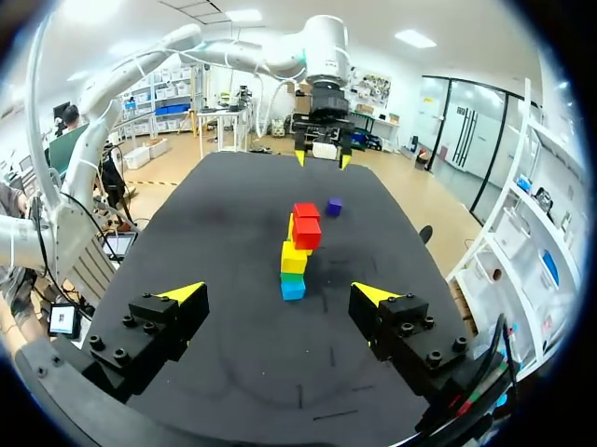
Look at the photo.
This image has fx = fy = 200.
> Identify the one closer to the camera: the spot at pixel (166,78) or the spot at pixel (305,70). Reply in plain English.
The closer one is the spot at pixel (305,70).
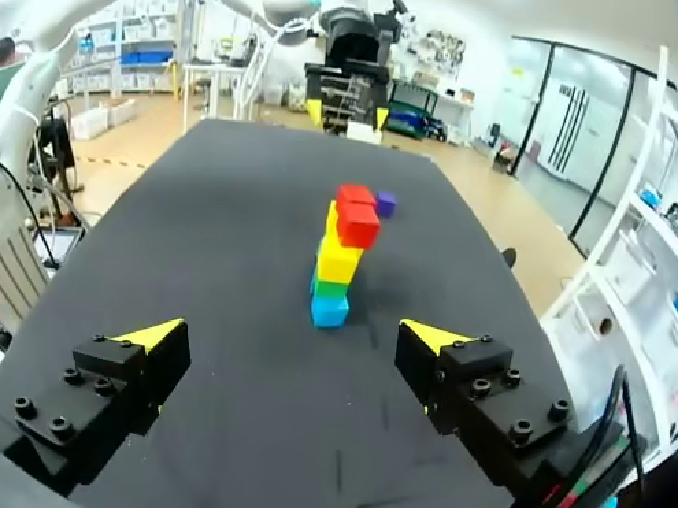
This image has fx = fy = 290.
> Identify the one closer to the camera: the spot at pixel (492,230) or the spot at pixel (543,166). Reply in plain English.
The closer one is the spot at pixel (492,230).
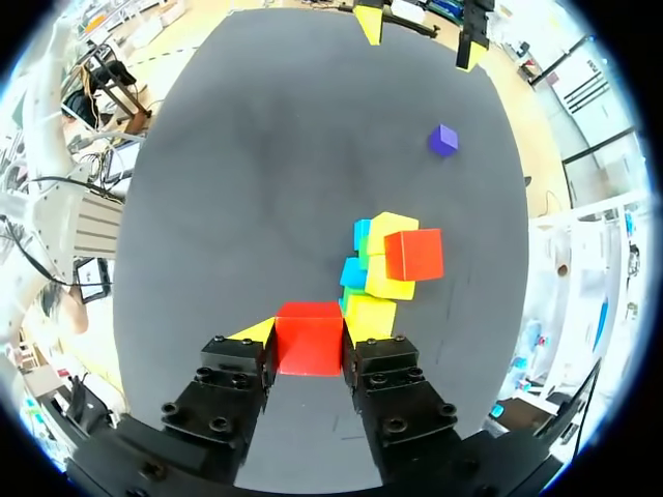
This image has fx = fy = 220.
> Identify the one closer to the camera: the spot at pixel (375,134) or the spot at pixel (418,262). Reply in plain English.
The closer one is the spot at pixel (418,262).
